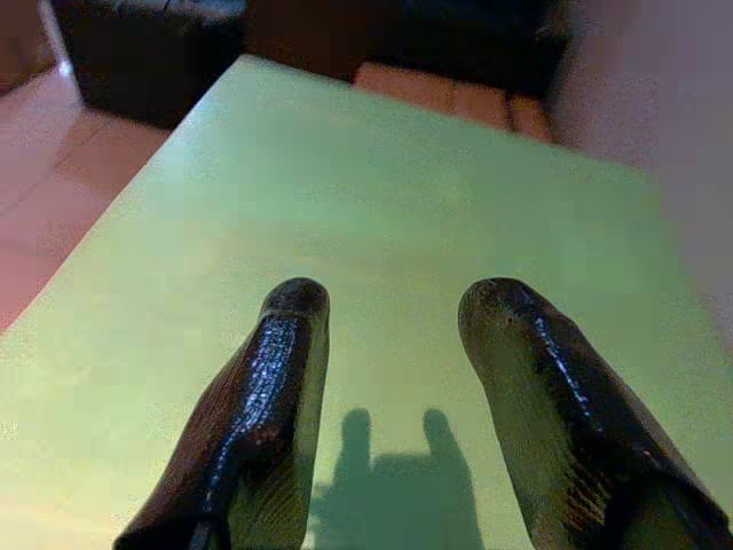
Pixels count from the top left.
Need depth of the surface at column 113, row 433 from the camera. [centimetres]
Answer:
Maybe 21.8 centimetres.
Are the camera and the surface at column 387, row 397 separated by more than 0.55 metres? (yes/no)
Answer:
no
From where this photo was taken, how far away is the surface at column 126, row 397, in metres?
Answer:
About 0.231 metres from the camera.
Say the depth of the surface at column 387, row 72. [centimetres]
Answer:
Roughly 85.3 centimetres.
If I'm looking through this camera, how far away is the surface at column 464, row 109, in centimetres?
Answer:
82.0 centimetres.
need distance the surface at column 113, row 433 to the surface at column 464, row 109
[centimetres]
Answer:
It's about 76.1 centimetres.
